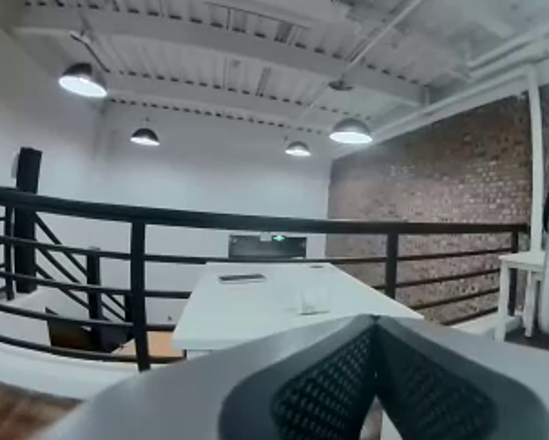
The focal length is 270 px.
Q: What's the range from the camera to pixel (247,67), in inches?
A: 154.5
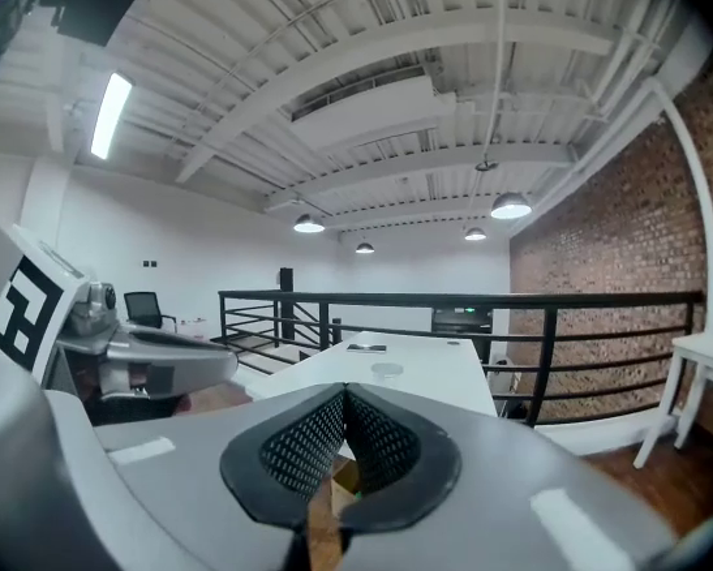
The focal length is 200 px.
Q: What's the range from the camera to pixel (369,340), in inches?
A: 37.3
